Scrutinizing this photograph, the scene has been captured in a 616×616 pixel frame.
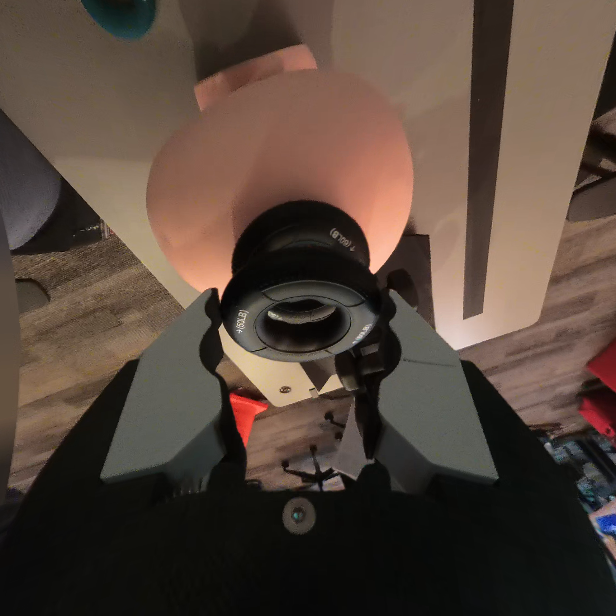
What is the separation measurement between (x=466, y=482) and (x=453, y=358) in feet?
0.131

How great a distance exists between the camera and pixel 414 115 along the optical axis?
0.424m

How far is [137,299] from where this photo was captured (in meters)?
1.373

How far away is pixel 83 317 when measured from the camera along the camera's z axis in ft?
4.595

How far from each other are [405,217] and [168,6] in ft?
1.191

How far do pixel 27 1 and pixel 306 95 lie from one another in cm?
37.1

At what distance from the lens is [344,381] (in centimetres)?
46.3

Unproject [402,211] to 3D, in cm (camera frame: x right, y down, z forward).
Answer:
(6.6, -6.8, 20.8)

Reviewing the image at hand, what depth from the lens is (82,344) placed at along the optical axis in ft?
4.954

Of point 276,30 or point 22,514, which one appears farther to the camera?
point 276,30

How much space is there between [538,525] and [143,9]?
496 mm

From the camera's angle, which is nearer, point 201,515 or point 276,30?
point 201,515

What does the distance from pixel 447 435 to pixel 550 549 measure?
2.3 cm

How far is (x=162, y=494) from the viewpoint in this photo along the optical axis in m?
0.057

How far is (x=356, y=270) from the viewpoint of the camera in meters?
0.120

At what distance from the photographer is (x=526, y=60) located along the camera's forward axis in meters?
0.402

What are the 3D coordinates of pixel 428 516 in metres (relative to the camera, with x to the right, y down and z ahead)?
(0.021, 0.036, 0.049)

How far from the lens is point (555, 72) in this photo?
416 mm

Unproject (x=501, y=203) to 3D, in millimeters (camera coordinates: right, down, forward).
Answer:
(347, -185, 534)

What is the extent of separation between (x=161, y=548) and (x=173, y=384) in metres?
0.041
